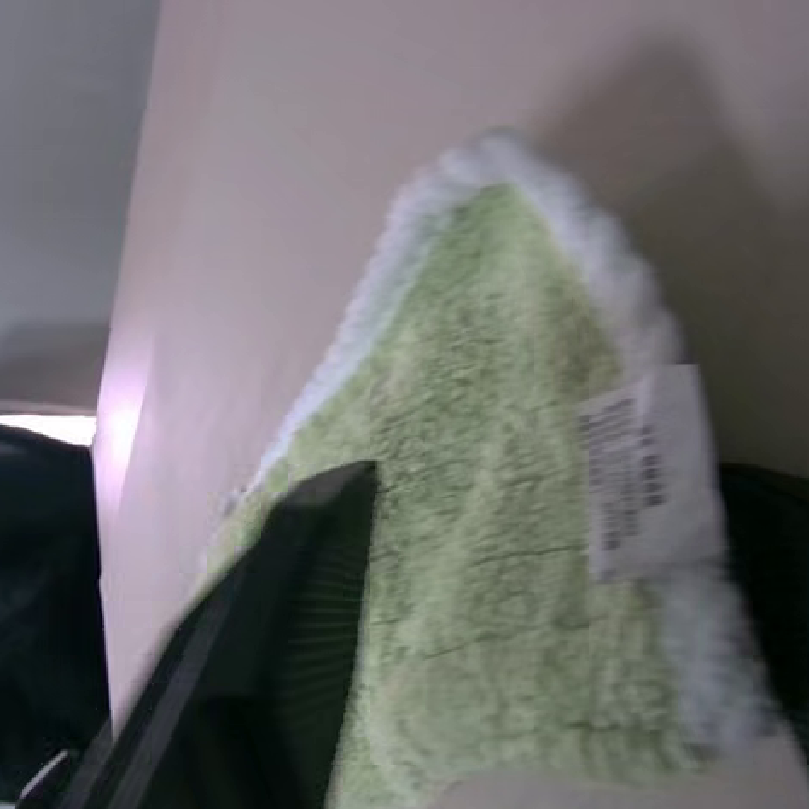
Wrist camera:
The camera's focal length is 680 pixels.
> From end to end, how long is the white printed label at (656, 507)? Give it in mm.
around 23mm
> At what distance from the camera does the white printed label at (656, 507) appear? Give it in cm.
About 7.6cm from the camera.
